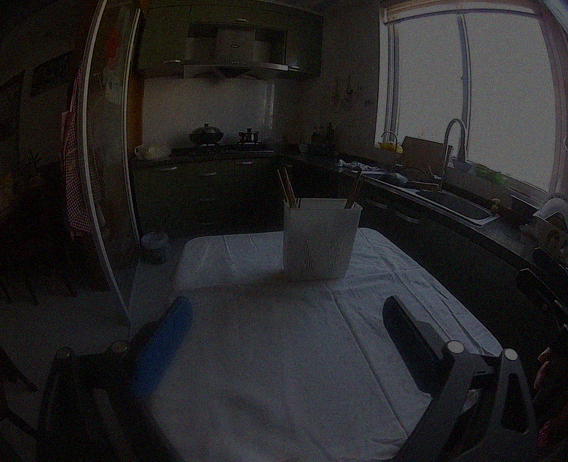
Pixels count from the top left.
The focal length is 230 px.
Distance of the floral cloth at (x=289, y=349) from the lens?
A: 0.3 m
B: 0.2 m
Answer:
A
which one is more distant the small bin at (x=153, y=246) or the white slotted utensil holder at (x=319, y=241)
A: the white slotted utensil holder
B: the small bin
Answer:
B
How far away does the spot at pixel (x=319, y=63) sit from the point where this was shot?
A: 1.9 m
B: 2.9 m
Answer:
A
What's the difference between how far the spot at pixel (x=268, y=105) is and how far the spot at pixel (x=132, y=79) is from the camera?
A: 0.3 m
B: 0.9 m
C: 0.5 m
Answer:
B
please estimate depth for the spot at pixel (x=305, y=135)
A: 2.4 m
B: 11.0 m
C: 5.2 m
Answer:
A
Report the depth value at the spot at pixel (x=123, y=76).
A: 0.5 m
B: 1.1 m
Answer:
B
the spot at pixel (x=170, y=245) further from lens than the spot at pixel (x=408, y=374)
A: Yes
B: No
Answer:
A
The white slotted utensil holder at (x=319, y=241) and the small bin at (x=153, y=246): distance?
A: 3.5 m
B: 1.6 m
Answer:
B
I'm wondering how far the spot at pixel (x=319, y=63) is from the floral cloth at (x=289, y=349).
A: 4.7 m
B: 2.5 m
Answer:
B
